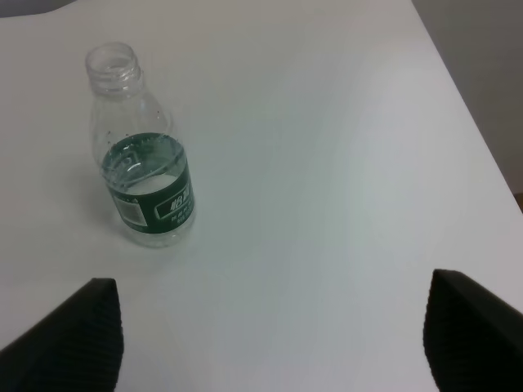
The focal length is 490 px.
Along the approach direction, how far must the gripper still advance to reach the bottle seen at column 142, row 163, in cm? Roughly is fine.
about 21 cm
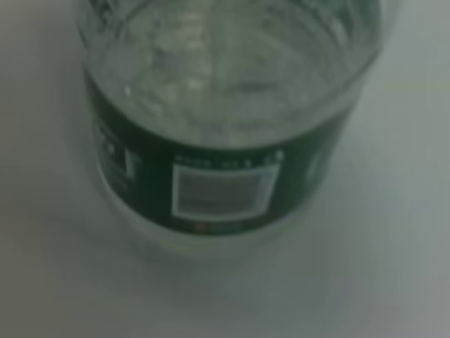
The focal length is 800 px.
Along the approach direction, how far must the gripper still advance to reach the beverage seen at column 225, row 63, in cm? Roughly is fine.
about 9 cm
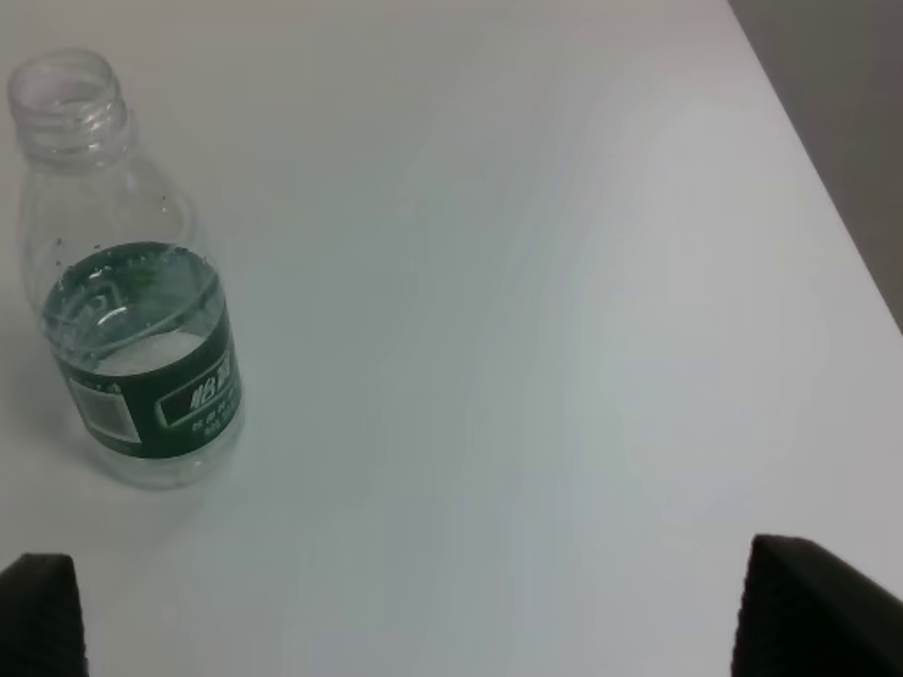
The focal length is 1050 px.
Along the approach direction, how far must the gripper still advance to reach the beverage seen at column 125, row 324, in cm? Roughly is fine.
about 21 cm
